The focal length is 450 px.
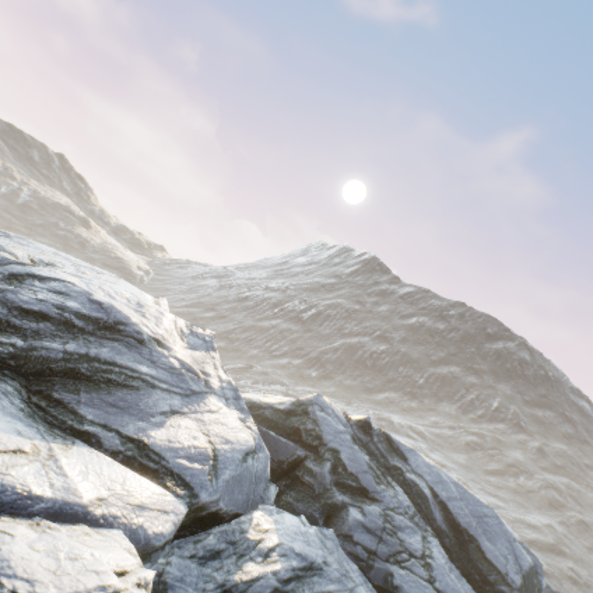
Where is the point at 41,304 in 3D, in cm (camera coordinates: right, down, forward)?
(-782, 26, 1307)

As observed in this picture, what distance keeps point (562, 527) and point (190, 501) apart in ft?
188

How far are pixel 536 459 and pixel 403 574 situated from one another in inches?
2647

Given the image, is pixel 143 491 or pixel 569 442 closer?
pixel 143 491

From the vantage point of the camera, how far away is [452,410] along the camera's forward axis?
82.1m

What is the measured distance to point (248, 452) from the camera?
1435cm

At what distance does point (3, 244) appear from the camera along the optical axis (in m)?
16.8

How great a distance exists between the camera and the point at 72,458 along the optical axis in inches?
382

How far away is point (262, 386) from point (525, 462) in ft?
130

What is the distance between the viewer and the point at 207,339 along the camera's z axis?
772 inches

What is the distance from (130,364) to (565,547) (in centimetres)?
5134

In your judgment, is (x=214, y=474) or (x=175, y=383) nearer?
(x=214, y=474)

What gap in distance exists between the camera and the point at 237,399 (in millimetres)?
16948

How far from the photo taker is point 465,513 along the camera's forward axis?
20.5 meters

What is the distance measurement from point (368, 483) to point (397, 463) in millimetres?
2865

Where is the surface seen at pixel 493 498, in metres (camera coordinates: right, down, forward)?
(22.29, 23.33, 53.47)

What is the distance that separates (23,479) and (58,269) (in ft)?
34.3

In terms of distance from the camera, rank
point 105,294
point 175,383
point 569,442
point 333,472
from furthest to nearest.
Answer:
1. point 569,442
2. point 333,472
3. point 105,294
4. point 175,383

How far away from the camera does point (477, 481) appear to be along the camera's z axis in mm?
57625

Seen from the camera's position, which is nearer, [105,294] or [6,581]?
[6,581]

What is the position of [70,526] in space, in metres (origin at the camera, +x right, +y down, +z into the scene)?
(-4.10, 4.17, 7.80)

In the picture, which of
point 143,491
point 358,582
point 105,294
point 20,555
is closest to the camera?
point 20,555
